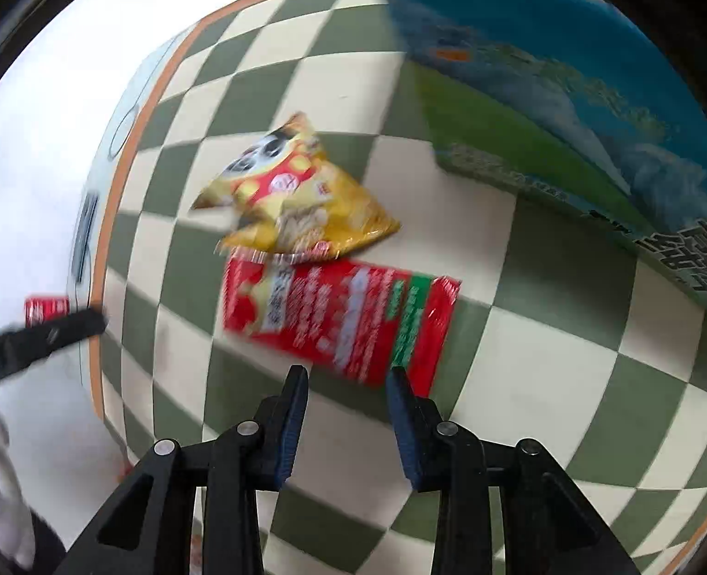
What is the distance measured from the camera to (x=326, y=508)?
0.440 feet

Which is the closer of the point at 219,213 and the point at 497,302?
the point at 497,302

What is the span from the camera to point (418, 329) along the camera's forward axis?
4.51 inches

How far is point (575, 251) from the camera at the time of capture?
0.322 feet

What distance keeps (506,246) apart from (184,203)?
21.7cm

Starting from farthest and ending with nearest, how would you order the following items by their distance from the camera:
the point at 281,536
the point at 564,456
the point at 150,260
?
the point at 150,260
the point at 281,536
the point at 564,456

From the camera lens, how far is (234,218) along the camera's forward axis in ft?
0.544

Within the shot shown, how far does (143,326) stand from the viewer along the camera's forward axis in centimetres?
20.5

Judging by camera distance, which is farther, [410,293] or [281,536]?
[281,536]

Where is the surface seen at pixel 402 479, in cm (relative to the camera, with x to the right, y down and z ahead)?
(2.6, 9.9, 12.0)

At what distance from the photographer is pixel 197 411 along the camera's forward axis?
17.6 cm

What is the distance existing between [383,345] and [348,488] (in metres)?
0.089

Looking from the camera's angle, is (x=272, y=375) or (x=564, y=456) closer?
(x=564, y=456)

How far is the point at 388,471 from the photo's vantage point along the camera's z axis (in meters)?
0.123

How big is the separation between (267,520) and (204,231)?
21.8 centimetres

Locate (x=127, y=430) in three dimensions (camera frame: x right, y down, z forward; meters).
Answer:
(-0.280, 0.172, 0.232)

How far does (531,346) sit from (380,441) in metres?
0.085

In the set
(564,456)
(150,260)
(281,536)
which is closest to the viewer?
(564,456)

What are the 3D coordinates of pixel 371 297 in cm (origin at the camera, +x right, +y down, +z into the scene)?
(0.8, 0.4, 12.1)

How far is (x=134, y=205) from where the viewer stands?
0.718ft

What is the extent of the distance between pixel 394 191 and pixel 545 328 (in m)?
0.093

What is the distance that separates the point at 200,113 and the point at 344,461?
285 millimetres

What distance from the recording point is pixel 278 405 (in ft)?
0.281
